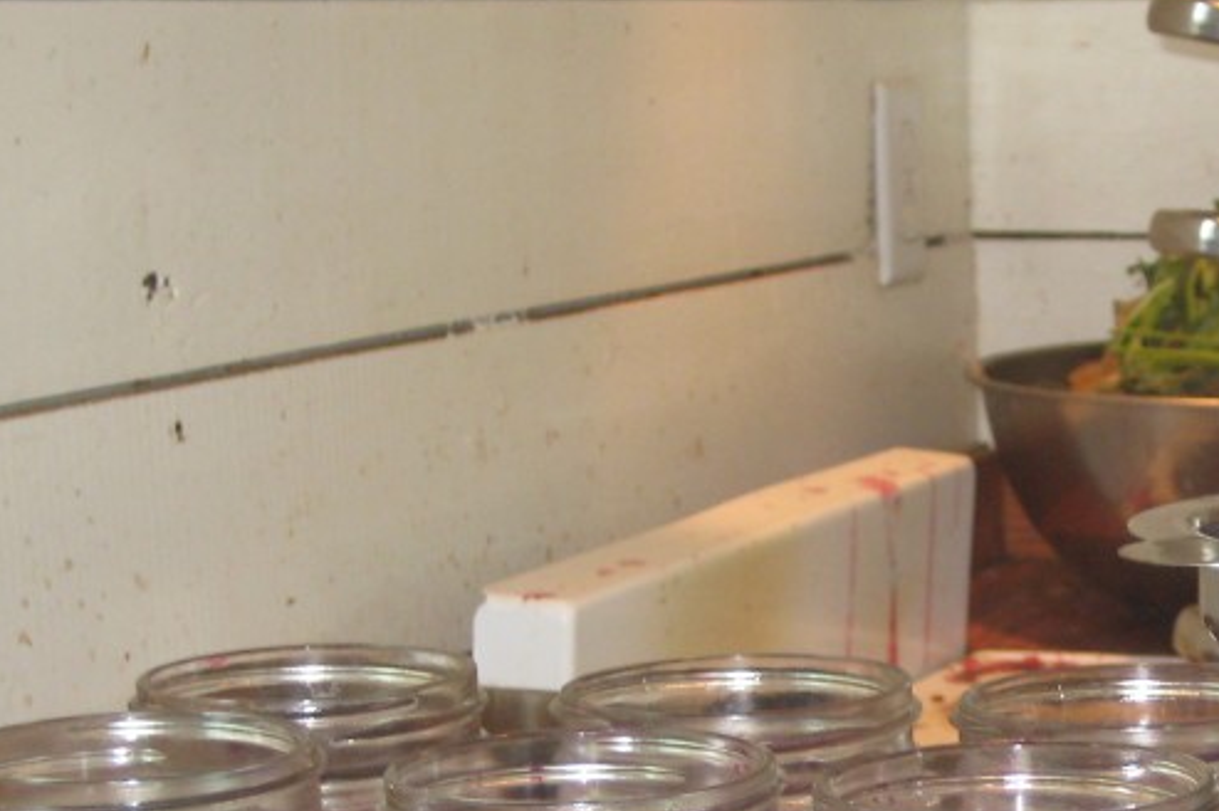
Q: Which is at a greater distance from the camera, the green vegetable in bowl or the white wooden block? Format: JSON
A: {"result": "green vegetable in bowl"}
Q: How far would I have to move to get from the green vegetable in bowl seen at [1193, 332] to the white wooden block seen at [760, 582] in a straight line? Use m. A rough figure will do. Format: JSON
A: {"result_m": 0.3}
